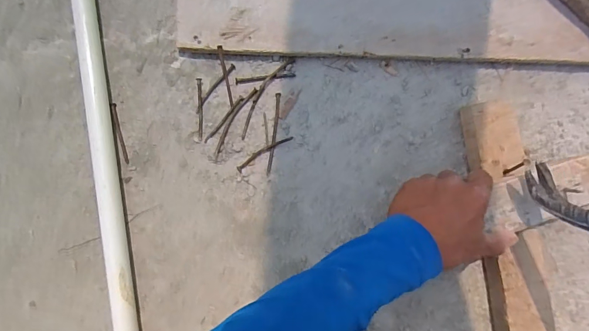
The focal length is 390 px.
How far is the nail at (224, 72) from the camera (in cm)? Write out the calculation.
Opposite edges: (219, 45), (232, 105)
Actual size ≈ 7.7 cm
Apparent size = √((232 − 219)² + (105 − 45)²) = 61 px
Depth = focal length × actual size ÷ apparent size = 390 × 7.7 ÷ 61 = 49.2 cm
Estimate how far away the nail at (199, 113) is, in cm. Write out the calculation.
Opposite edges: (199, 77), (201, 141)
Actual size ≈ 7.9 cm
Apparent size = √((201 − 199)² + (141 − 77)²) = 64 px
Depth = focal length × actual size ÷ apparent size = 390 × 7.9 ÷ 64 = 48.1 cm
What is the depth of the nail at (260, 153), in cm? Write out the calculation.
Opposite edges: (237, 171), (291, 136)
Actual size ≈ 7.9 cm
Apparent size = √((291 − 237)² + (171 − 136)²) = 64 px
Depth = focal length × actual size ÷ apparent size = 390 × 7.9 ÷ 64 = 48.1 cm
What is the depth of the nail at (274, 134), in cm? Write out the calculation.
Opposite edges: (278, 92), (269, 175)
Actual size ≈ 10.4 cm
Apparent size = √((278 − 269)² + (175 − 92)²) = 83 px
Depth = focal length × actual size ÷ apparent size = 390 × 10.4 ÷ 83 = 48.9 cm
